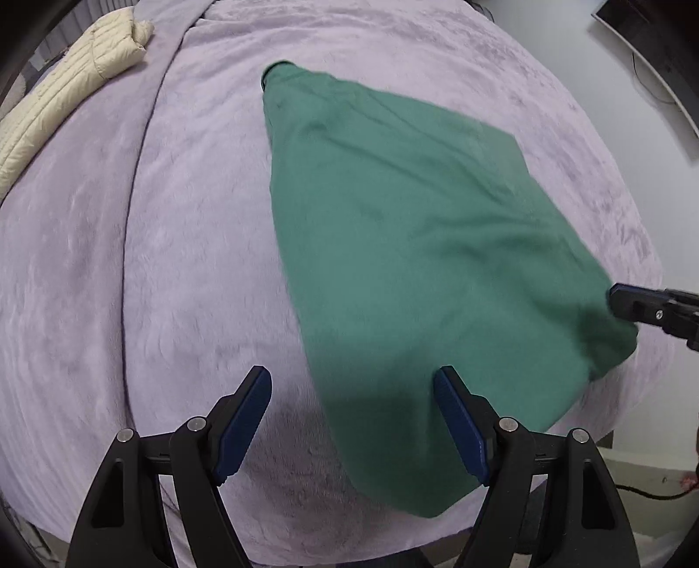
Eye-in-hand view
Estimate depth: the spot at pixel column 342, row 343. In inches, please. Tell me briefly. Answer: That's 5.2 inches.
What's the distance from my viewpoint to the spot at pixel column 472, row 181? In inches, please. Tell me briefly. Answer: Roughly 6.8 inches from the viewpoint.
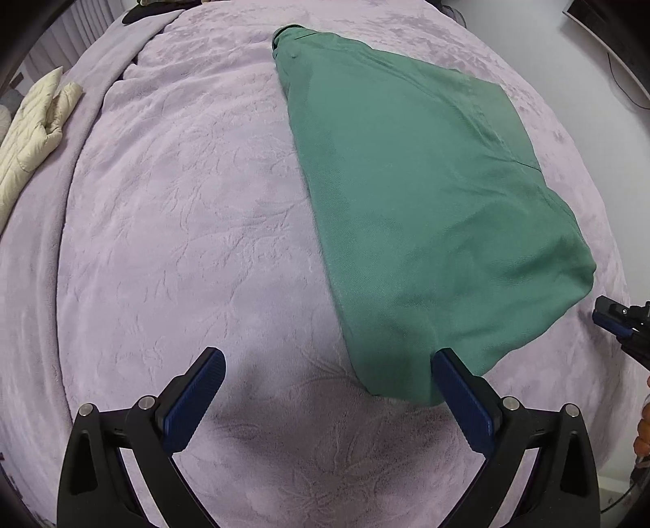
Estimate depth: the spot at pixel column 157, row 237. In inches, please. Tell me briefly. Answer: That's 6.9 inches.
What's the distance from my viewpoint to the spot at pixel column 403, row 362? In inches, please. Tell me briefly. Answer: Roughly 5.2 inches from the viewpoint.
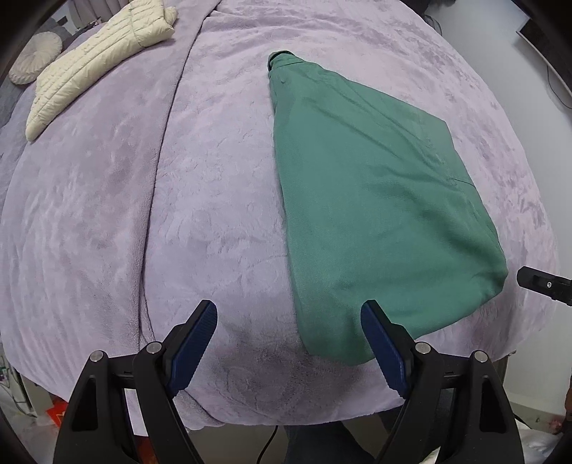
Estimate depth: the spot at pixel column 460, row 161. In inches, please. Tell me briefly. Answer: That's 8.5 inches.
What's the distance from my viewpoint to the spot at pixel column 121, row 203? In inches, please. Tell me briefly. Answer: Roughly 7.9 inches from the viewpoint.
